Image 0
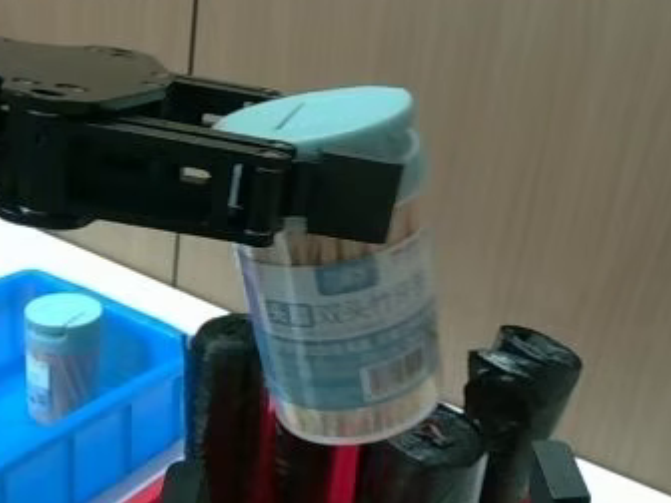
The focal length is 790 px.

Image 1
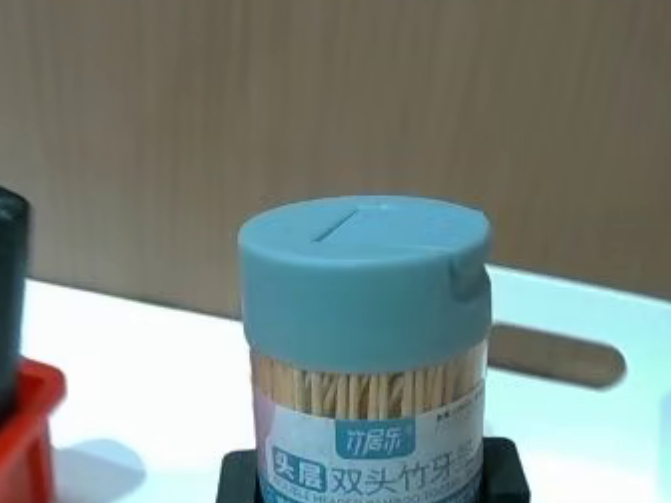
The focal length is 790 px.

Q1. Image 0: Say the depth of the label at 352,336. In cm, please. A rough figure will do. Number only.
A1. 18

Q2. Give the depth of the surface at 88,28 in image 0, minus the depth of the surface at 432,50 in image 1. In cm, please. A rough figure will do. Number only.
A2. 32

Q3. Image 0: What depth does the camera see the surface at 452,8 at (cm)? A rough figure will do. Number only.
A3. 57

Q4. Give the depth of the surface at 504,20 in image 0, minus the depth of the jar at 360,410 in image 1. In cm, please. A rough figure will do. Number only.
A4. 42

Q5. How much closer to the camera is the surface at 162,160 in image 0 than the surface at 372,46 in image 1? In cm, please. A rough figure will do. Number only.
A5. 29

